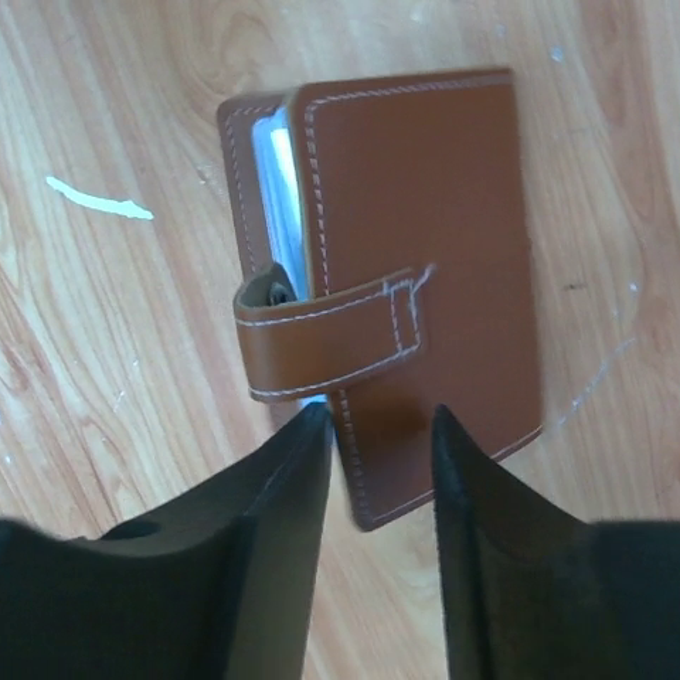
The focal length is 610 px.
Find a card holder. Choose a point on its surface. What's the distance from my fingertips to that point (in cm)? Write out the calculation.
Where the fingertips would meet: at (377, 417), depth ≈ 14.9 cm
Card holder: at (404, 333), depth ≈ 13.8 cm
Ahead = object depth - fingertip depth = 13.8 - 14.9 = -1.1 cm
Right of the fingertips ≈ 0.7 cm
Down from the fingertips ≈ -2.0 cm
Distance = √(ahead² + right² + down²) = √((-1.1)² + 0.7² + (-2.0)²) = 2.4 cm
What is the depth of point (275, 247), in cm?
13.5
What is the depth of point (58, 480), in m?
0.213
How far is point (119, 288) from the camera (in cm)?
19.2
